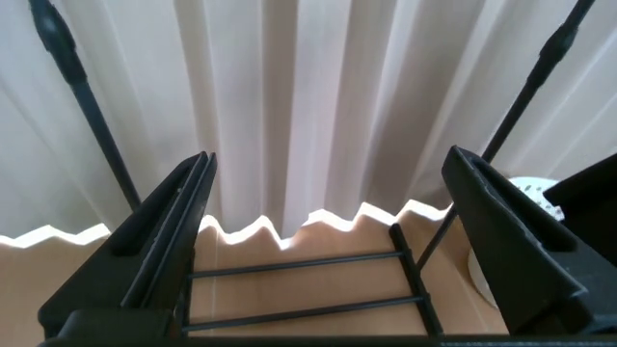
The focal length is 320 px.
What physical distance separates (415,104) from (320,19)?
1.285 feet

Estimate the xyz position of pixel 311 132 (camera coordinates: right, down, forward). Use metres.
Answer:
(0.015, -0.108, 0.852)

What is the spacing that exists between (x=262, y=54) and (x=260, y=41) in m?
0.028

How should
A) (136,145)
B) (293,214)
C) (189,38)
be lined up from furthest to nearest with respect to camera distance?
(293,214)
(136,145)
(189,38)

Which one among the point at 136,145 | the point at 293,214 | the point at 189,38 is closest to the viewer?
the point at 189,38

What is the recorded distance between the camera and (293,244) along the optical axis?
3.761ft

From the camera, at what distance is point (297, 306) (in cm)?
98.6

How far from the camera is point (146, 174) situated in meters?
0.938

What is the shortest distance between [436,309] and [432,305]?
0.108 ft

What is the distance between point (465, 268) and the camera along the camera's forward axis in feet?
3.674

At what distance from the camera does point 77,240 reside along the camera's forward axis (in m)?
1.096

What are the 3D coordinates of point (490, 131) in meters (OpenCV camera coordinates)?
(0.572, -0.127, 0.970)

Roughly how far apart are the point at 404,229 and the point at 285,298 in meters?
0.533

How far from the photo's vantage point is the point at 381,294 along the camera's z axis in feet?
3.390

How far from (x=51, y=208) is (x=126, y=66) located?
62.7cm

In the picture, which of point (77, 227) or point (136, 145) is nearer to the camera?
point (136, 145)

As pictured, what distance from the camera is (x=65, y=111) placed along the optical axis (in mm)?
751

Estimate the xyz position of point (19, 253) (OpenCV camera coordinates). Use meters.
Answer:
(-0.972, 0.278, 1.053)

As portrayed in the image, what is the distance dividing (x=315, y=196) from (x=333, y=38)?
560mm

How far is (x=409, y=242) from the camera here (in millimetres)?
1187

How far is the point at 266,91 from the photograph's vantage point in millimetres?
763

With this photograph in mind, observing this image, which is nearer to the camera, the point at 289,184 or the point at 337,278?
the point at 289,184
